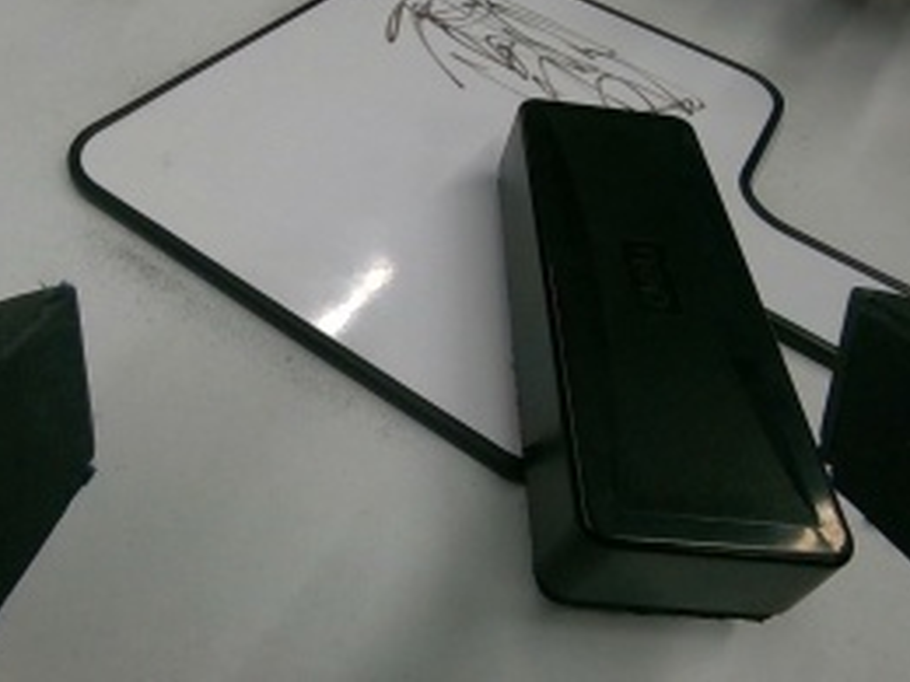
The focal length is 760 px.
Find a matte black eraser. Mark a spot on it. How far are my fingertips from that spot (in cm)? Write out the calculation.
Where the fingertips would meet: pixel (453, 313), depth ≈ 11.4 cm
Matte black eraser: pixel (684, 515), depth ≈ 12.7 cm
Ahead = object depth - fingertip depth = 12.7 - 11.4 = 1.3 cm
Right of the fingertips ≈ 4.0 cm
Down from the fingertips ≈ 3.5 cm
Distance = √(ahead² + right² + down²) = √(1.3² + 4.0² + 3.5²) = 5.5 cm
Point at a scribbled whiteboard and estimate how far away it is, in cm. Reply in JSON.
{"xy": [299, 166], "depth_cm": 21.8}
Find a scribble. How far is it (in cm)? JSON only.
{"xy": [484, 36], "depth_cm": 27.9}
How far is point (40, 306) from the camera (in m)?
0.081
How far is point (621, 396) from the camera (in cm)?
14.2
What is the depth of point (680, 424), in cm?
13.9
